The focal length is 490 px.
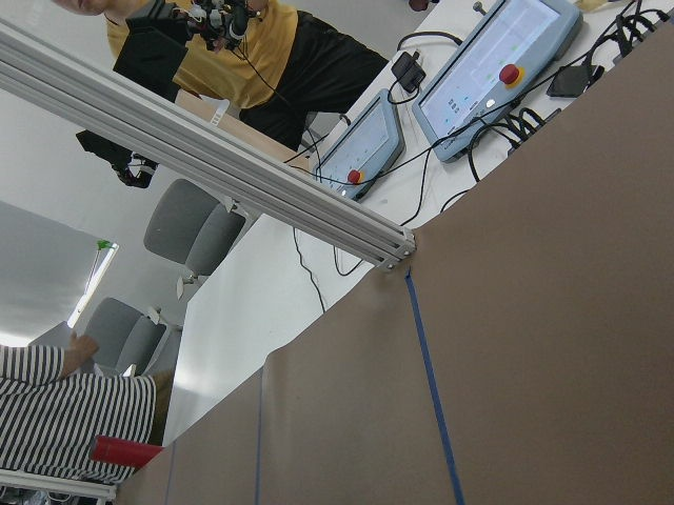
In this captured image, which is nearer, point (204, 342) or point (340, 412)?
point (340, 412)

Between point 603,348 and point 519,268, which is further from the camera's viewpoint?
point 519,268

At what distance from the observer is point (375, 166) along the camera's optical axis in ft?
3.343

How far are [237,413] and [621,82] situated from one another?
81.7 cm

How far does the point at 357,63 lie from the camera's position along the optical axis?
5.171ft

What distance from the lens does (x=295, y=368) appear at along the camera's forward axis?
2.698ft

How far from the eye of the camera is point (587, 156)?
503mm

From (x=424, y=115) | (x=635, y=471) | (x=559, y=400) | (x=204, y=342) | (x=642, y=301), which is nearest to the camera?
(x=635, y=471)

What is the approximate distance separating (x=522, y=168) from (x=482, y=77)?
0.327 m

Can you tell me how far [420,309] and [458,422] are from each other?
0.155 metres

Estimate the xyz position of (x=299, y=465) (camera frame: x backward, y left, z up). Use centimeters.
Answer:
(-70.8, 5.6, -31.3)

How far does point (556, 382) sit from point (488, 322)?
104 mm

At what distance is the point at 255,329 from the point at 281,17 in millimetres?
996

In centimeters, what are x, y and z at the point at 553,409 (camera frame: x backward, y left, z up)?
(-43.1, -19.1, -14.1)

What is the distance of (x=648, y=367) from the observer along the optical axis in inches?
15.01

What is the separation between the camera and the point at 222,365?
136.1 centimetres

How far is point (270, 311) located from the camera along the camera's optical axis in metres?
1.241

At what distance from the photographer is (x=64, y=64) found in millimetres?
449

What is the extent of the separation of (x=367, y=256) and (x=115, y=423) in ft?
4.300

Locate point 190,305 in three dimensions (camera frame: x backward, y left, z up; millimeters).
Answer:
(-1845, 561, -208)

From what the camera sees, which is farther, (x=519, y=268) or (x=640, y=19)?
(x=640, y=19)

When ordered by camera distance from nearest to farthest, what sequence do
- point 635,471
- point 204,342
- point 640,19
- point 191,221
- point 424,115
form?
point 635,471
point 640,19
point 424,115
point 204,342
point 191,221

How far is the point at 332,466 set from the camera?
2.125 feet
